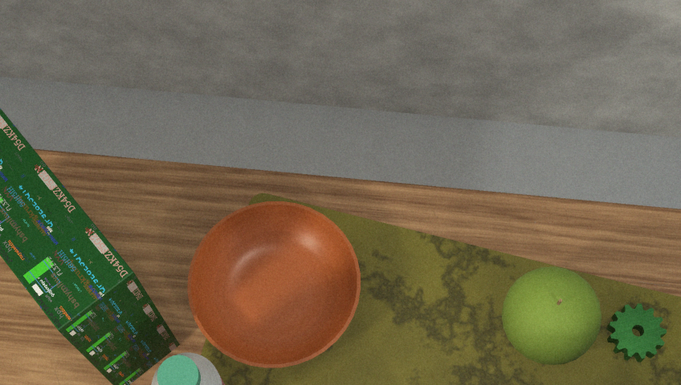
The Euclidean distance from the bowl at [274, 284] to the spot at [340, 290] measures 59 millimeters.
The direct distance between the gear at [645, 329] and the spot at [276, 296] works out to 311 millimeters.
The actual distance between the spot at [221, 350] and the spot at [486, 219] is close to 259 millimeters.
